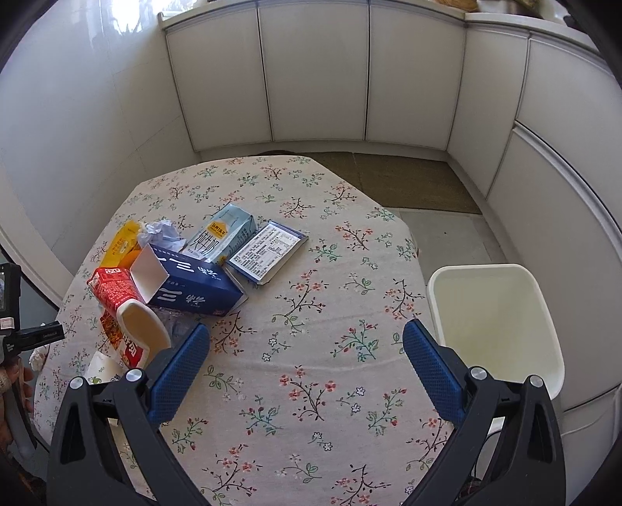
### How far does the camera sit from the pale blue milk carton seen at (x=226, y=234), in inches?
12.3 inches.

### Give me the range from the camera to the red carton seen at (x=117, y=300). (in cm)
13.7 centimetres.

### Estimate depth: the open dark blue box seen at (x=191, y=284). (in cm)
19.4 centimetres.

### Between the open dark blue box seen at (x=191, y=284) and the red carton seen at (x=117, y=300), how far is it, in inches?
2.8 inches.

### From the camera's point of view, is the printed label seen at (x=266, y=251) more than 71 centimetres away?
No.

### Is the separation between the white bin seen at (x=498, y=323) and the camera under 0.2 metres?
No.

